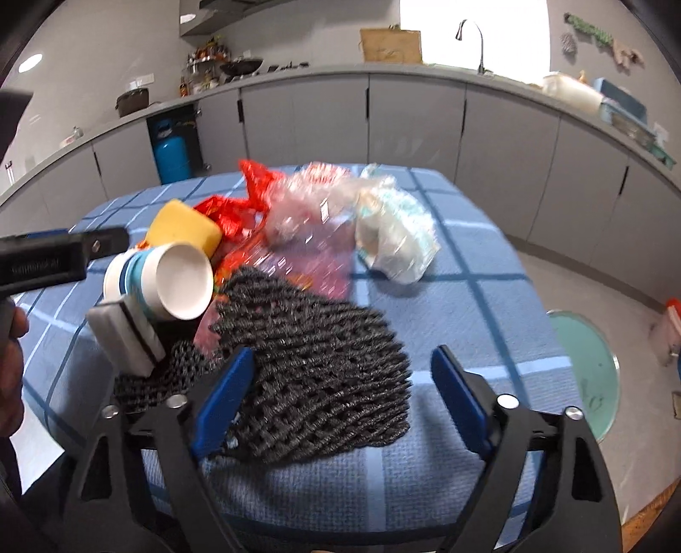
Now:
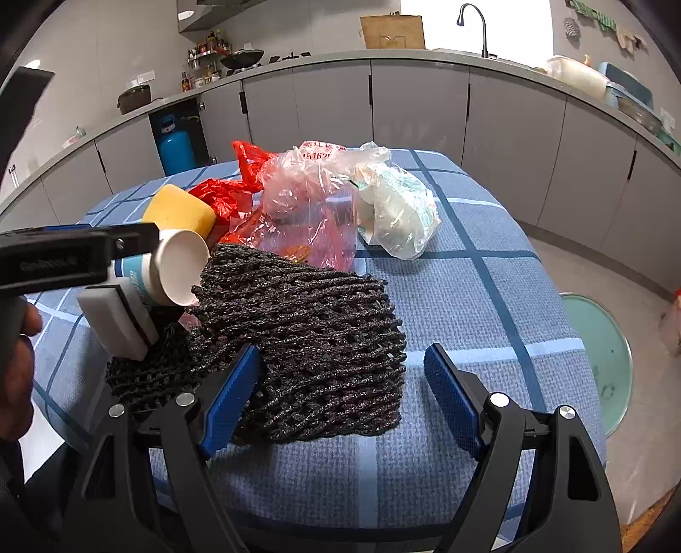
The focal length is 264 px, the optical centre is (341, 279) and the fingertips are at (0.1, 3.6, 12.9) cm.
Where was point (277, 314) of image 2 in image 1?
[302, 335]
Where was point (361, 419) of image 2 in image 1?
[377, 431]
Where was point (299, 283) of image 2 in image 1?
[318, 307]
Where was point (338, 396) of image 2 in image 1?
[356, 411]
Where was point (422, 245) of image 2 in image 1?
[422, 270]
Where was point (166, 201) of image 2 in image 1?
[173, 217]
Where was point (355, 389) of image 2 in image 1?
[371, 403]
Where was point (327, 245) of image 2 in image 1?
[331, 268]
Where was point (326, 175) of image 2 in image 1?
[332, 200]
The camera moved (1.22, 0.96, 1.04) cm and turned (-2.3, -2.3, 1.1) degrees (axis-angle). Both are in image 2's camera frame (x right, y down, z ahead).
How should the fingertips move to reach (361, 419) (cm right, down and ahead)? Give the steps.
In image 1: (377, 431)
Lens distortion: too large to triangulate
Depth by eye ≈ 11.6 cm
Right of the camera ≈ 1.0 cm
Down from the camera ≈ 6.8 cm
Offset = (right, down, depth) - fingertips = (1.0, 6.8, 11.6) - (0.1, 3.6, 12.9) = (0.9, 3.2, -1.3) cm
If I closed now, would that point be between the fingertips? no
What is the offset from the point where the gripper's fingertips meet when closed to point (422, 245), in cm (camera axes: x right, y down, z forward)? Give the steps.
In image 1: (422, 270)
Lens distortion: small
Without the rotation = (422, 270) rotated by (2.3, 2.3, -1.1) degrees = (434, 257)
Parallax in x = 434 - 422 = 12 px
Pixels from centre = 434 - 341 = 93 px
Depth = (focal length · move right - pixels from centre · move ahead) / parallax = (264 · 1.22 - 93 · 1.04) / 12 = (322.08 - 96.72) / 12 = 225.36 / 12 = 18.8 cm
Right of the camera ≈ 6.0 cm
Down from the camera ≈ -2.6 cm
Offset = (right, down, depth) - fingertips = (6.0, -2.6, 18.8) - (0.1, 3.6, 12.9) = (5.9, -6.2, 5.9) cm
If I closed now, would that point be between the fingertips? no
